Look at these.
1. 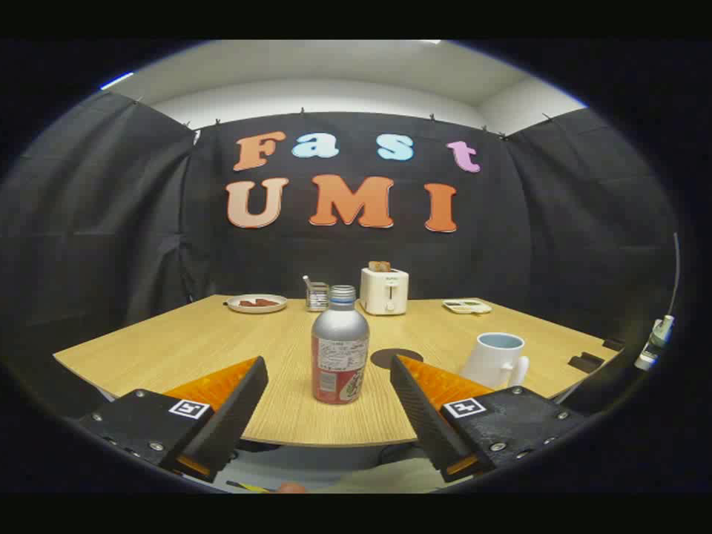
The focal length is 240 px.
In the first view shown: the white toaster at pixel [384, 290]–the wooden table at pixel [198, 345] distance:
488 millimeters.
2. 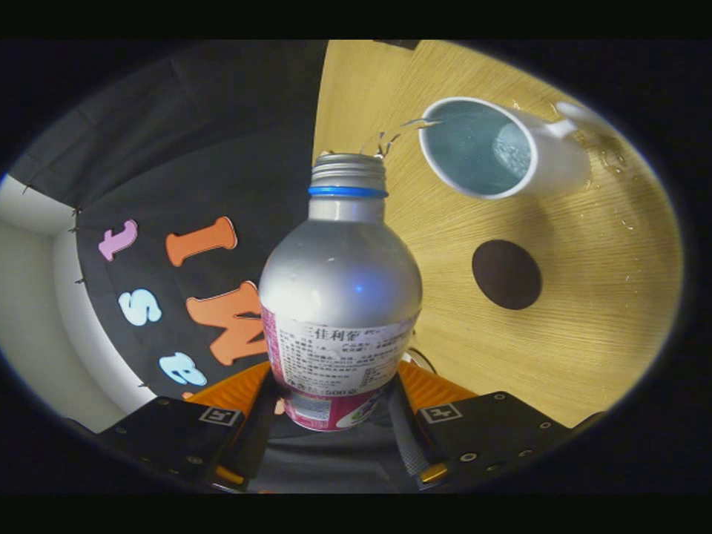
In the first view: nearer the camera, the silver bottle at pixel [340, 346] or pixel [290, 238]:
The silver bottle at pixel [340, 346].
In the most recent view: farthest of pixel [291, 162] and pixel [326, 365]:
Pixel [291, 162].
